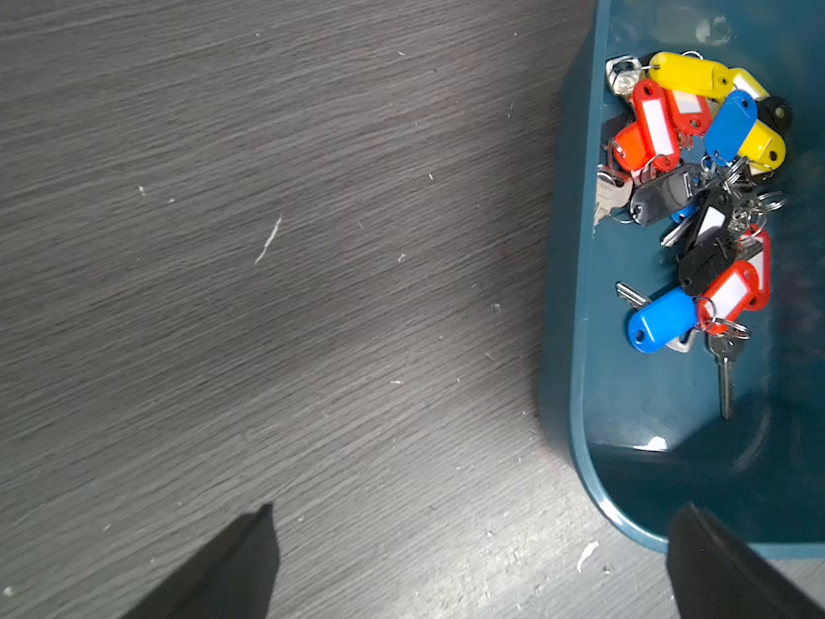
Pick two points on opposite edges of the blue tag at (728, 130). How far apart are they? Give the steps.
Physical size ≈ 4.2 cm
Edges: (712, 161), (749, 94)
Apparent size = √((749 − 712)² + (161 − 94)²) = 77 px
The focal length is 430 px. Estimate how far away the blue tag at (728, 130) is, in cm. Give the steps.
Distance from the camera = focal length × physical size / apparent size = 430 × 4.2 / 77 = 23.5 cm
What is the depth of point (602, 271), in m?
0.233
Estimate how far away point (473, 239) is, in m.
0.223
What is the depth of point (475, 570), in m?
0.206
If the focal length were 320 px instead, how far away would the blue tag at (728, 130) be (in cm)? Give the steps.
Distance from the camera = focal length × physical size / apparent size = 320 × 4.2 / 77 = 17.5 cm
